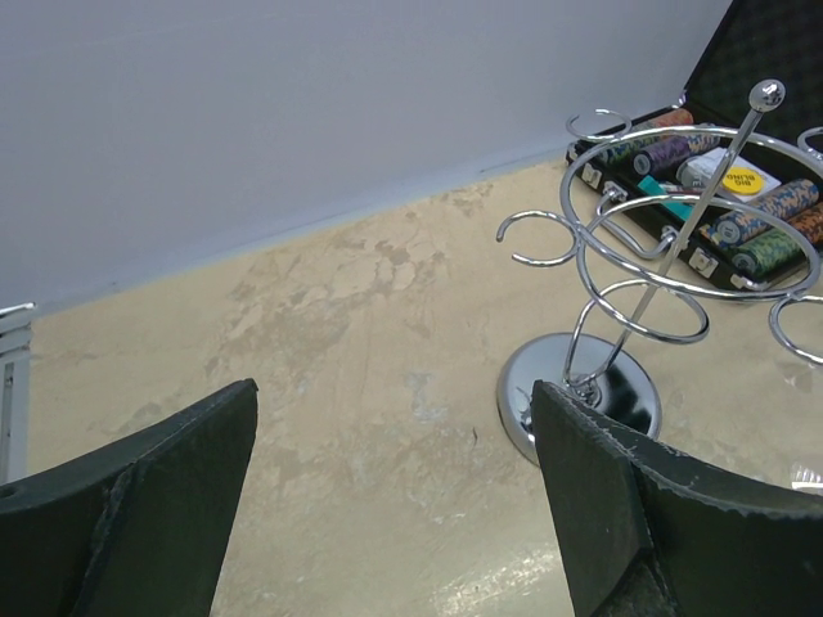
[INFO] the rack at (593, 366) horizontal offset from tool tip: 173 millimeters right.
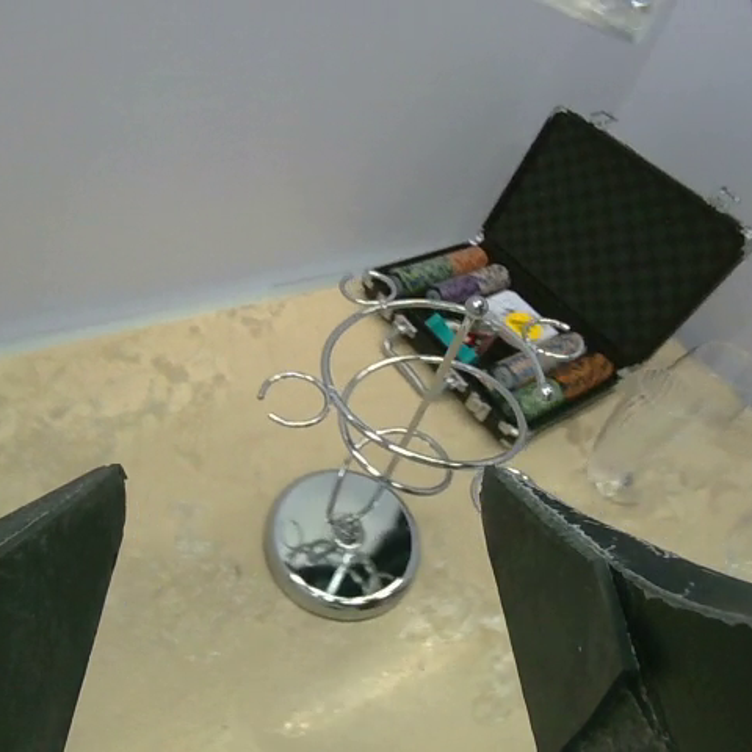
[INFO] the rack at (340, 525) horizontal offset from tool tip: 15 millimeters right.
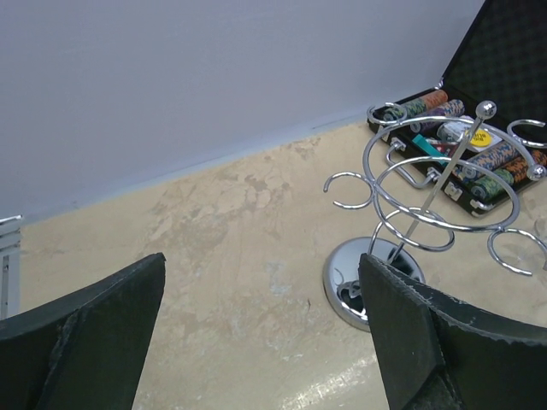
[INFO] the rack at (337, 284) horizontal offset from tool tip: 92 millimeters right.
